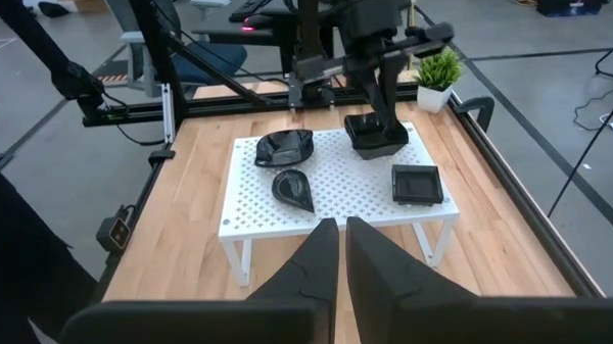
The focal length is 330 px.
distance from point <565, 42> to point <465, 66> (centimeters): 115
camera distance difference point <176, 59> vs point <448, 184> (centimeters): 32
viewer distance to point <465, 66> (centimeters): 290
distance from point <176, 59> to point <132, 152> (centimeters): 145
larger camera distance point <565, 42> or point <556, 222>: point <565, 42>
point <132, 152> depth value (centimeters): 219
sensor-to-point <110, 55> distance (centimeters): 335
